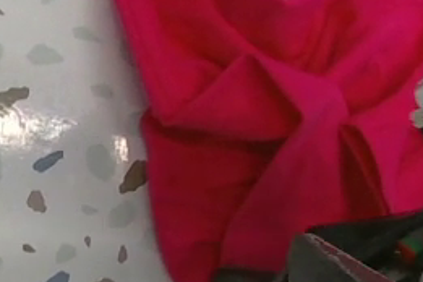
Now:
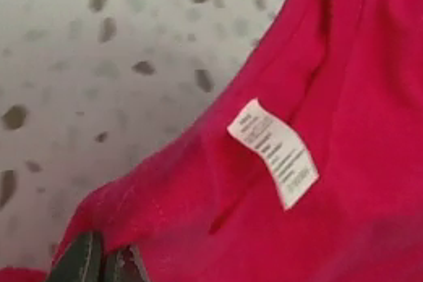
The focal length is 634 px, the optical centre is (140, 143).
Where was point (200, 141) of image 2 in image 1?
moved
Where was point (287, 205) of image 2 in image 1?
out of view
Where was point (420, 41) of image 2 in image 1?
out of view
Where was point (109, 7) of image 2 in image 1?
out of view
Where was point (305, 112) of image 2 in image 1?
out of view
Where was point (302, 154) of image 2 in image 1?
out of view
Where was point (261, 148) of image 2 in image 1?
out of view
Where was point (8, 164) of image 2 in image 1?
out of view
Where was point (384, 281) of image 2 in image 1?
out of view
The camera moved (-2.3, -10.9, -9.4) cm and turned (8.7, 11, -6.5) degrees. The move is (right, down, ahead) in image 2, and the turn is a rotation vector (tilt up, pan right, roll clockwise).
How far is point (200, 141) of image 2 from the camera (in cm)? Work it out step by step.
Same point in image 1: it moved, so can't triangulate
Depth ~ 17.9 cm
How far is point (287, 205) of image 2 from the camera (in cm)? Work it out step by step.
Same point in image 1: out of view, so can't triangulate
Depth ~ 21.0 cm
